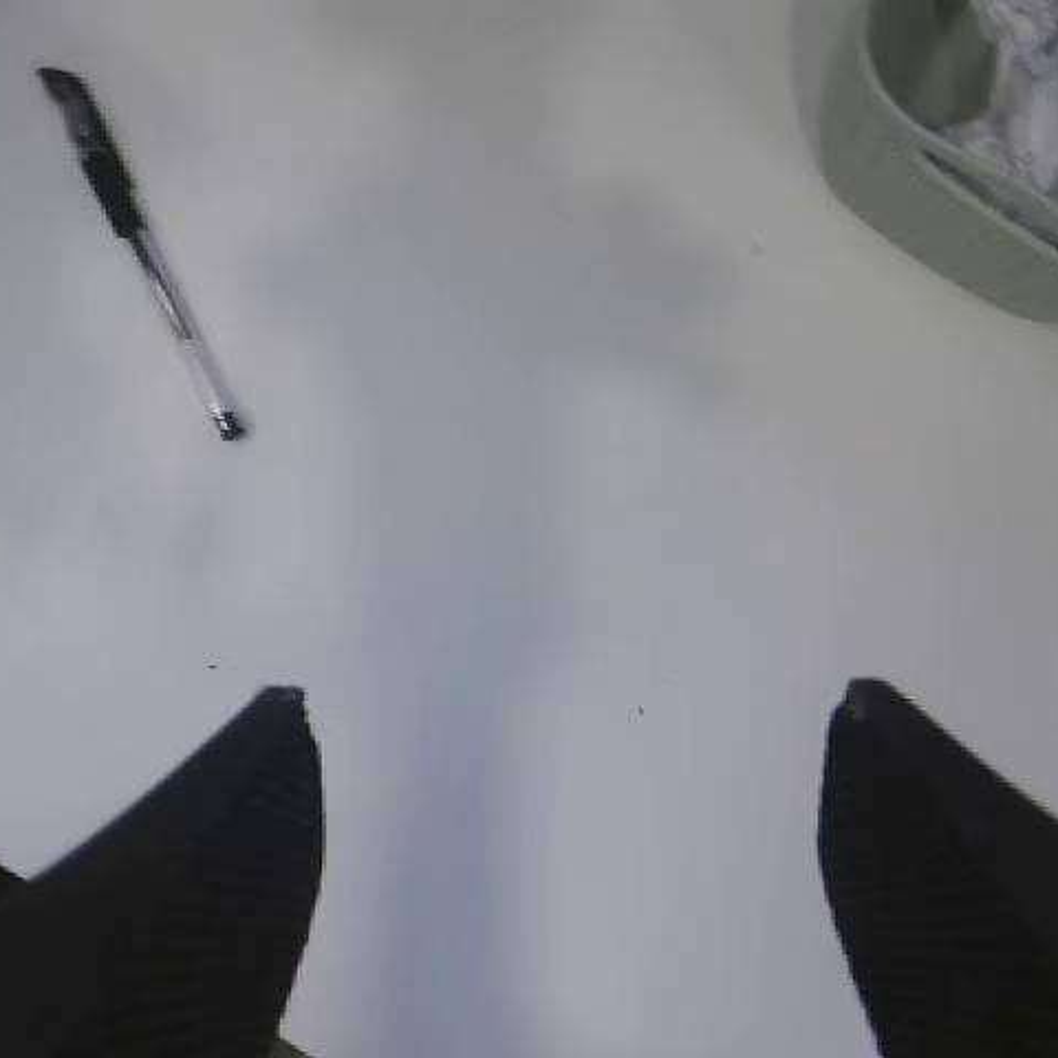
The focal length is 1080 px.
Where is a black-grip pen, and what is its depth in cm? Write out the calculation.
Location: (100, 155)
Edges: (60, 71), (229, 439)
Span in the image = sqrt((229 - 60)^2 + (439 - 71)^2) = 405 px
Actual span: about 15.1 cm
Distance from the camera = focal length * actual span / span in the image = 1080 * 15.1 / 405 = 40.3 cm
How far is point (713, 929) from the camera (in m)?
0.386
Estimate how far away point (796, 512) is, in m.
0.406
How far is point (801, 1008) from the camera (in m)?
0.385
